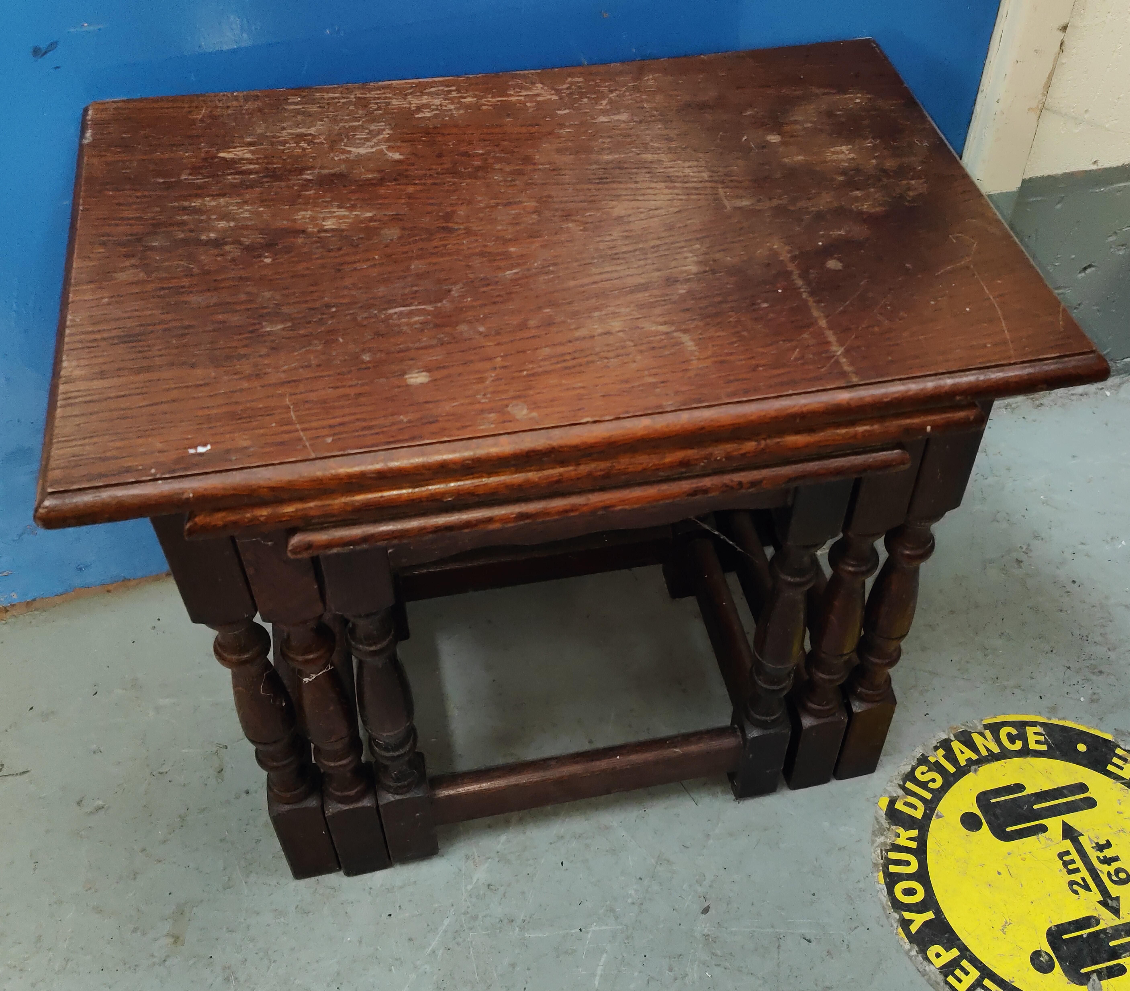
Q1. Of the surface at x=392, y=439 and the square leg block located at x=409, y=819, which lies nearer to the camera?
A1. surface at x=392, y=439

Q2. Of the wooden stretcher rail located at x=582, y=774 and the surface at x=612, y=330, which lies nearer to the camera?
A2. surface at x=612, y=330

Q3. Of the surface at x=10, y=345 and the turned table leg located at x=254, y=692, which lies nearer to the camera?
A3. turned table leg located at x=254, y=692

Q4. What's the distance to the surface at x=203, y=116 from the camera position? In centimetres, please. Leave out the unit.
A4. 107.4

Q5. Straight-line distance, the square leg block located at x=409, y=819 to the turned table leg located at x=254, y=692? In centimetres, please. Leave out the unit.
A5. 17.1

